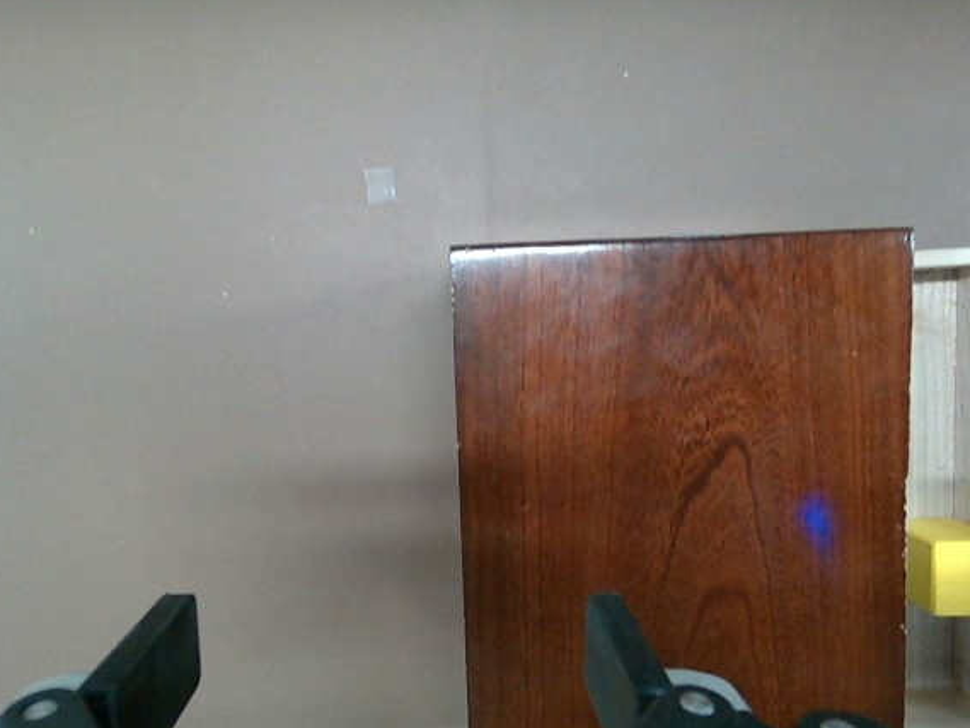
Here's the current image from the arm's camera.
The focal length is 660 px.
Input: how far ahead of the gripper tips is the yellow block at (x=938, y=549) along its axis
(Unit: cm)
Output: Around 25.2 centimetres forward.
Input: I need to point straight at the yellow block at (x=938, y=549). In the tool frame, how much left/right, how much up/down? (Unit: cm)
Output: Move the gripper 33.7 centimetres right and 7.6 centimetres down.
